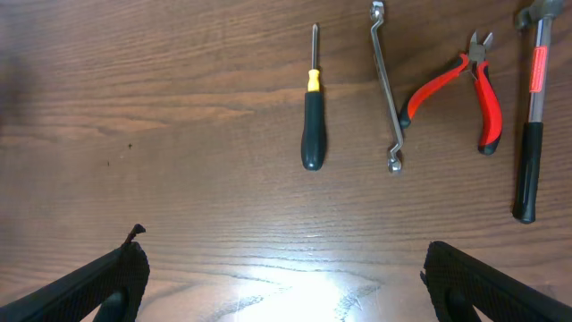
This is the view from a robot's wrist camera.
The distance between the camera and the surface at (236, 192) comes out to 0.309 m.
The distance from the camera to the surface at (441, 276) is 0.086 m.
In camera coordinates, the surface at (135, 75) has a depth of 0.353 m.
The distance between the lens and the surface at (545, 36) is 0.223 m.
In camera coordinates, the surface at (77, 20) has a depth of 0.383 m.
The segment joining the surface at (545, 36) and the surface at (570, 194) has a length of 0.129 m.
Relative to the camera, the surface at (570, 194) sits at a depth of 0.235 m.
The surface at (360, 243) has a depth from the camera of 0.274 m.
